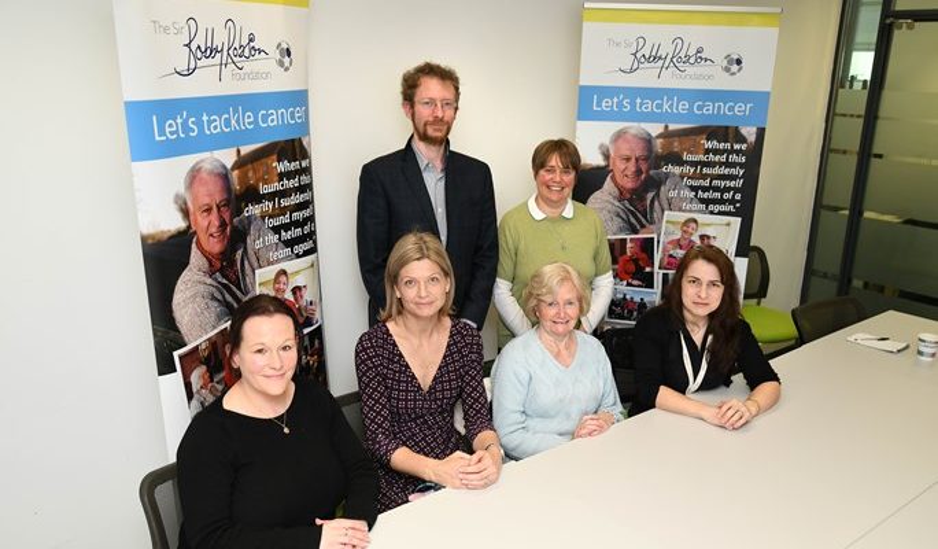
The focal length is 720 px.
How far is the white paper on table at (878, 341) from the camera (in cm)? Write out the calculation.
Edge pixels: (850, 335), (906, 349)
True size ~ 26.8 cm
Apparent size = sqrt((906 - 850)**2 + (349 - 335)**2) = 58 px
Distance from the camera = focal length * true size / apparent size = 720 * 26.8 / 58 = 332.7 cm
